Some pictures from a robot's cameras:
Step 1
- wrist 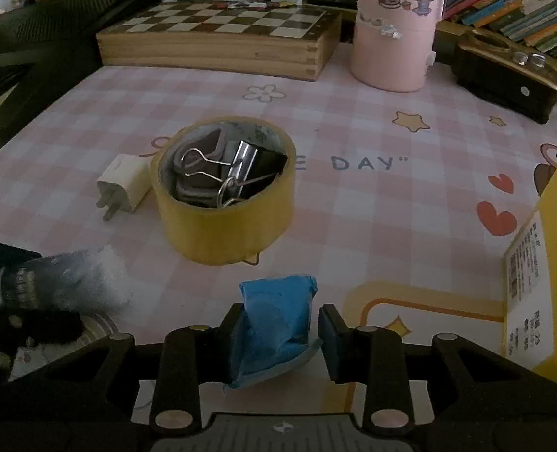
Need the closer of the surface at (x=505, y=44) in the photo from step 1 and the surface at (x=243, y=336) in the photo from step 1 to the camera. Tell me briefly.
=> The surface at (x=243, y=336) in the photo from step 1 sits closer.
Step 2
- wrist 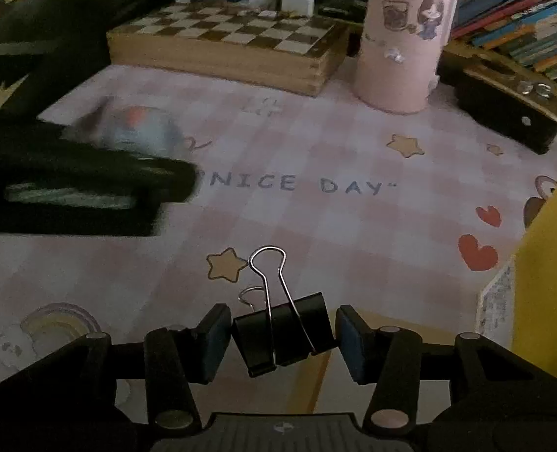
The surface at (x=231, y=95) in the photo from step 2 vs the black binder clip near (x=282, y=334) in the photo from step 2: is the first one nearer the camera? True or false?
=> False
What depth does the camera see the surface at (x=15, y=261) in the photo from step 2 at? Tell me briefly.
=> Its depth is about 21.6cm.
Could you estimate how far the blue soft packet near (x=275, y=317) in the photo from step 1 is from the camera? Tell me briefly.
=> It's roughly 13.4cm from the lens.
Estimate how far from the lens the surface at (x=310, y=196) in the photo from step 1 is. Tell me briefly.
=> About 24.6cm from the camera.
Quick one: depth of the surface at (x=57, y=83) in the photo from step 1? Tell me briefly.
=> About 36.7cm from the camera.
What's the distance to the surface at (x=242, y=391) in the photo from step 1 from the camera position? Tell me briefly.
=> 16.0cm from the camera.
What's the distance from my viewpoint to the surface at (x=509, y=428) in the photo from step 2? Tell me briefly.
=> 4.7cm or so.
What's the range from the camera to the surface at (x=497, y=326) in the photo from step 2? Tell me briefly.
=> 16.6cm from the camera.
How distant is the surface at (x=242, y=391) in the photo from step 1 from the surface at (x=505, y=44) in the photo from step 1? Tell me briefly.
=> About 45.9cm.
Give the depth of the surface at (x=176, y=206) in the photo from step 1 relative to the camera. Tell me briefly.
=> It's 18.3cm away.
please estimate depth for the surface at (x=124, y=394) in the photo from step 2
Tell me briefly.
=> Depth: 16.7cm.
